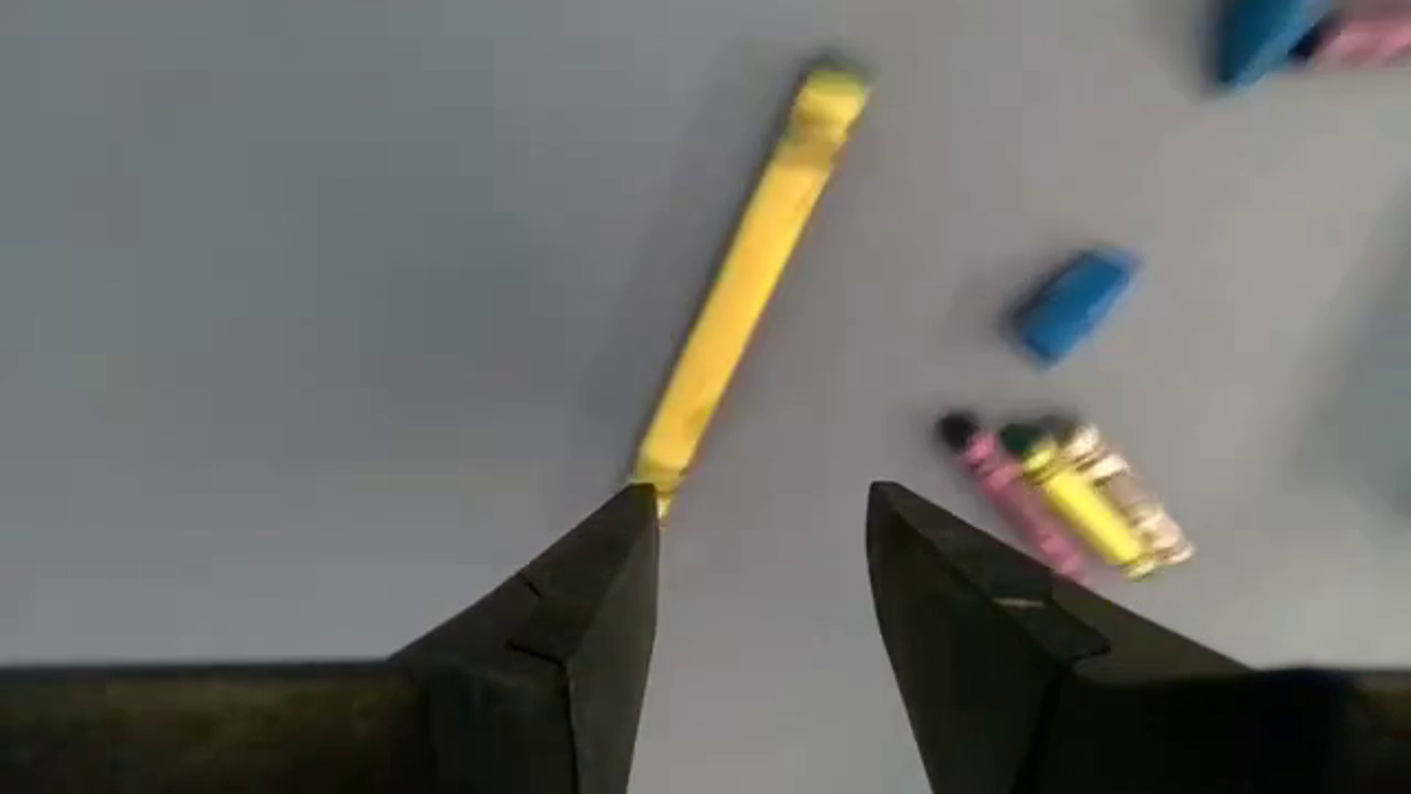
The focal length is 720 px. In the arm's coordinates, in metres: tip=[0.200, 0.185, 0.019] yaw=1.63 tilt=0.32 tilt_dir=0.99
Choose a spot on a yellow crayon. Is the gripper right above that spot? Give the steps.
Yellow crayon: at (739, 287)
Going straight down, the gripper lands at: (725, 424)
Error right in the picture ≈ 0.000 m
Error up in the picture ≈ 0.029 m
Picture right, in the arm's axes = (cos(yaw), sin(yaw)) = (cos(1.63), sin(1.63)) = (-0.059, 0.998)
Picture up, in the arm's axes = (-sin(yaw), cos(yaw)) = (-0.998, -0.059)
Move = error right × picture right + error up × picture up = 0.000 × (-0.059, 0.998) + 0.029 × (-0.998, -0.059) = (-0.029, -0.002) m
Target = tip + move = (0.200, 0.185) + (-0.029, -0.002) = (0.171, 0.183) m
Length of the move = √((-0.029)² + (-0.002)²) = 0.029 m
Lined up (within 0.02 m)? 0.029 ≥ 0.02, so no
